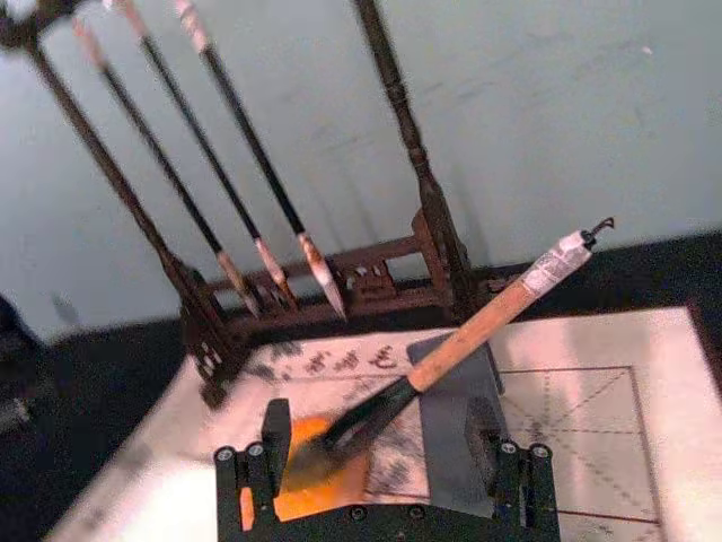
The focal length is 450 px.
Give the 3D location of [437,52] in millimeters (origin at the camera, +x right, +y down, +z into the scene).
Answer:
(62, -173, 348)

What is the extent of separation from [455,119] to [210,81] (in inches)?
9.32

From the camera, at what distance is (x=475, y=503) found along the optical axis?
7.20 inches

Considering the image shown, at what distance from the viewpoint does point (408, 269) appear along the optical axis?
47.3 centimetres

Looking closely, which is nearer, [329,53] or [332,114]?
[329,53]

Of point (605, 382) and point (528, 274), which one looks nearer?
point (528, 274)

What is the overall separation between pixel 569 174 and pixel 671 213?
8.8 cm

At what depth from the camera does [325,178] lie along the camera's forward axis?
45.0 cm

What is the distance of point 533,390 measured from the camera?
0.972ft

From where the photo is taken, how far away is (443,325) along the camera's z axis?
0.388 metres

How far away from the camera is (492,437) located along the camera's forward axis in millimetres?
146

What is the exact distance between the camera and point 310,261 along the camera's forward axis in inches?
13.26

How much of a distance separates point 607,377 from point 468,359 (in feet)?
0.327

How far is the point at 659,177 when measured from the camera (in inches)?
13.75

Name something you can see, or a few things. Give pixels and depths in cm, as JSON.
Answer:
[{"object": "brush", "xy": [451, 350], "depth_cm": 22.7}, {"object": "inkstone", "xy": [326, 479], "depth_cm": 26.8}]

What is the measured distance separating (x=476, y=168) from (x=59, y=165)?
20.42 inches

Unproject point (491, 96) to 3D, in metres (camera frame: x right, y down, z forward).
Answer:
(0.106, -0.140, 0.354)
